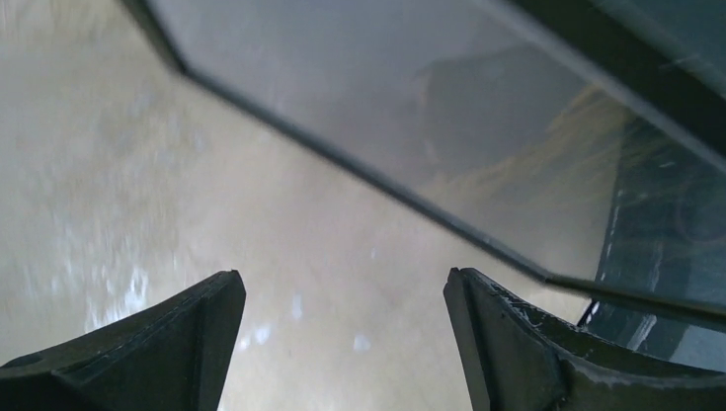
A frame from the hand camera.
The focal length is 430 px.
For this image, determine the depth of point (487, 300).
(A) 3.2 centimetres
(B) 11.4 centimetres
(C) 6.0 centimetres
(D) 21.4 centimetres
B
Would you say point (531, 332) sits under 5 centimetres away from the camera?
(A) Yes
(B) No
B
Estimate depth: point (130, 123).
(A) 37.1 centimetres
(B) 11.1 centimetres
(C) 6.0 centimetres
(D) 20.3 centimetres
A
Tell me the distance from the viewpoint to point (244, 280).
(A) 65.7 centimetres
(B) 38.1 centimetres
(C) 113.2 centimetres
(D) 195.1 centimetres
B
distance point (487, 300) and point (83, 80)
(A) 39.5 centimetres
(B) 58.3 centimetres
A
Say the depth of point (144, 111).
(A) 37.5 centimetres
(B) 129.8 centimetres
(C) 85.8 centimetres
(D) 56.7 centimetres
A
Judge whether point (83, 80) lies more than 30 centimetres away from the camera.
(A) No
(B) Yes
B
